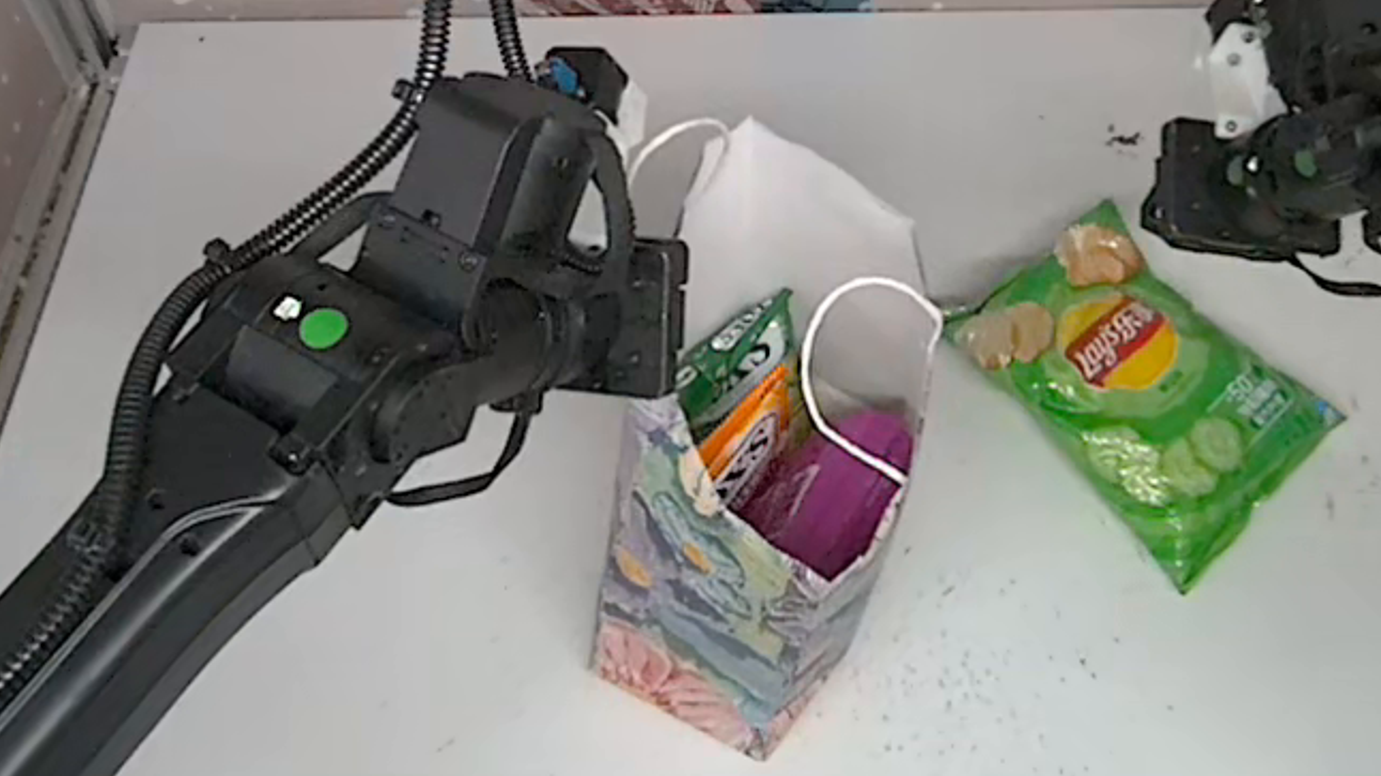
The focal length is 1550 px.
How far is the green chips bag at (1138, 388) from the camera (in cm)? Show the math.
Edge pixels: (1007, 266), (1269, 509)
True size ≈ 21.5 cm
Size in the image = sqrt((1269 - 1007)^2 + (509 - 266)^2) = 357 px
Distance from the camera = focal length * true size / size in the image = 1550 * 21.5 / 357 = 93.3 cm
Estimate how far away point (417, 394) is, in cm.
50.7
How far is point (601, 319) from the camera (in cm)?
64.5
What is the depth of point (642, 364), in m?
0.657
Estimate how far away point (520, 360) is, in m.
0.592
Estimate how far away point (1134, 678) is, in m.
0.904
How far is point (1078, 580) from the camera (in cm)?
94.0
